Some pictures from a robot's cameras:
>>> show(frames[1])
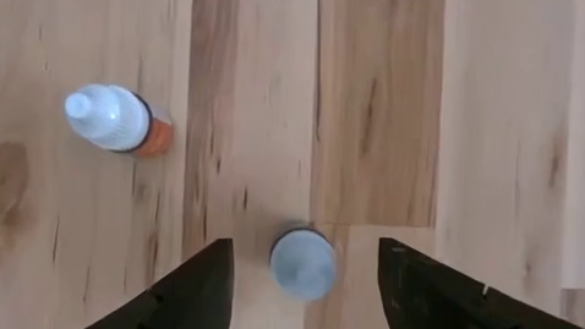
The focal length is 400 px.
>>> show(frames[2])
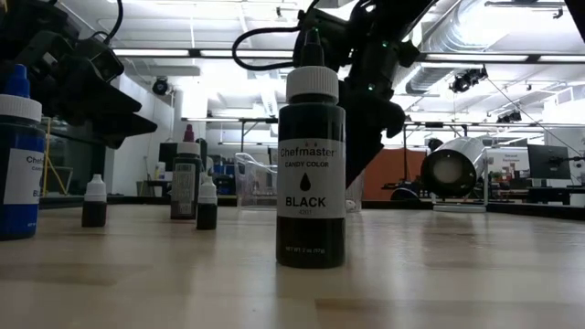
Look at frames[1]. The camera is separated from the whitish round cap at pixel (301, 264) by 10 cm.
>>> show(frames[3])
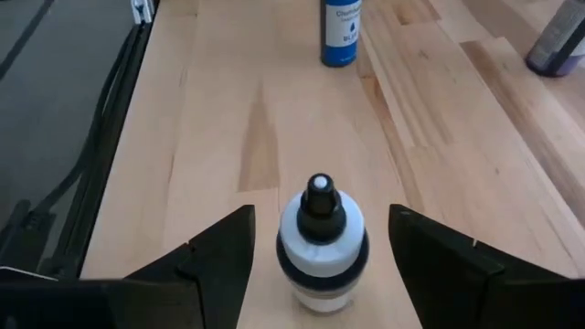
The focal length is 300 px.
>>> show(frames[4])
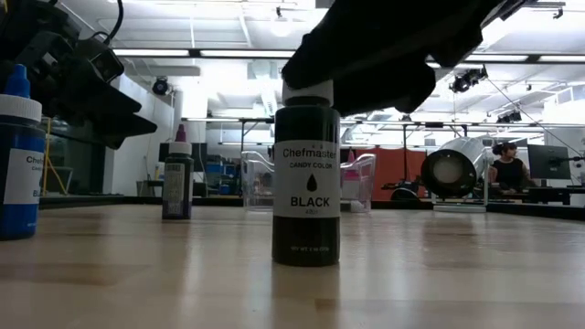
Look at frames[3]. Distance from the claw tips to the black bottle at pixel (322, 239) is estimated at 2 cm.
